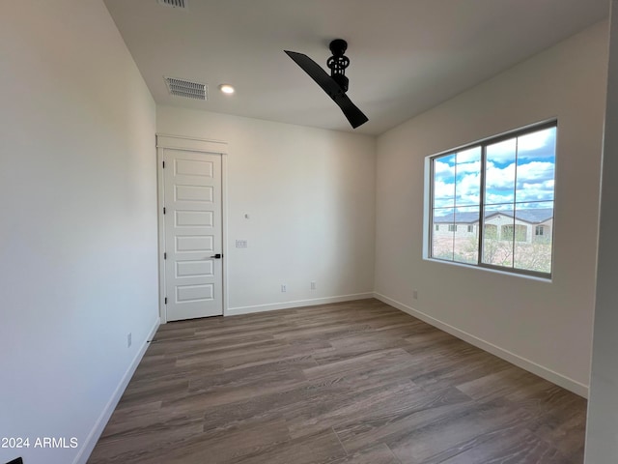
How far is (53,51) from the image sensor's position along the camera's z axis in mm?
1239

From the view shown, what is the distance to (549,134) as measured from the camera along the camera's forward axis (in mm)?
2260

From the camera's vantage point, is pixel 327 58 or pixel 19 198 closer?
pixel 19 198

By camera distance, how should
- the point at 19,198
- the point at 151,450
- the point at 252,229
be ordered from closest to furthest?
1. the point at 19,198
2. the point at 151,450
3. the point at 252,229

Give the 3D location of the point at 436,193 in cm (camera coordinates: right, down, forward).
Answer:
(180, -54, 349)

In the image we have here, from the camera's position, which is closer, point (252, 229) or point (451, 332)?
point (451, 332)

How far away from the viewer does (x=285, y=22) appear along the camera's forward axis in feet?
6.40

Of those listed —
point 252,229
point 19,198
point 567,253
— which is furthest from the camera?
point 252,229

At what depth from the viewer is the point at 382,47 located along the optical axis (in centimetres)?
220

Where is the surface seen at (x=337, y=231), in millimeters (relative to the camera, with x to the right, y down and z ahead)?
(496, -8, 4328)

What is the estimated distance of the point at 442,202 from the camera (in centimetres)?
340

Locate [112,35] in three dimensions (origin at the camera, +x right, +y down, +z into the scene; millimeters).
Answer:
(-1526, -1526, 1931)

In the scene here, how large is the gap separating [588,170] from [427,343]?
2159mm

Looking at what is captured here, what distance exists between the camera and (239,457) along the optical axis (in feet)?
4.83

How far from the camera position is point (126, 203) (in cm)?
221

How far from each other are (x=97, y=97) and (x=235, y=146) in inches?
80.1

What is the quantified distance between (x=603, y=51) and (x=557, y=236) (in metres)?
1.41

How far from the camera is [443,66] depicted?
2453mm

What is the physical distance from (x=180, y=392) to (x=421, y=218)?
11.2ft

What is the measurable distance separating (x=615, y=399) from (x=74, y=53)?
8.52 feet

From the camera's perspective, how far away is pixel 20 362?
3.29 ft

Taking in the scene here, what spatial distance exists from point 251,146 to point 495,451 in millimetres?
3983

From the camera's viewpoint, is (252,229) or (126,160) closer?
(126,160)
